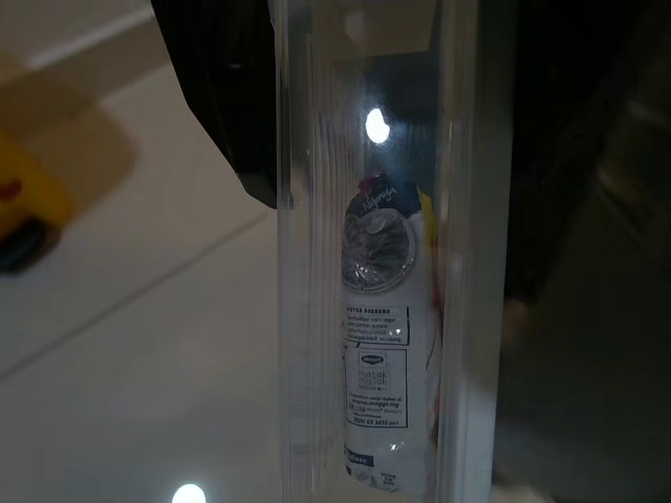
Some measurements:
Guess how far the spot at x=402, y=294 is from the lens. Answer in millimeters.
Depth: 98 mm.
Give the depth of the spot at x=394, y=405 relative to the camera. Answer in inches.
It's roughly 4.2 in from the lens.
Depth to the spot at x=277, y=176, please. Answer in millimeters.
87 mm.
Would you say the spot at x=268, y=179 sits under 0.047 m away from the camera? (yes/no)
No.
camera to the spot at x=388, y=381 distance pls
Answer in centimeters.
About 10.5 cm from the camera.
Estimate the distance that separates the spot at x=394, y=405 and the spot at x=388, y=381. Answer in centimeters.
That's roughly 0.7 cm.
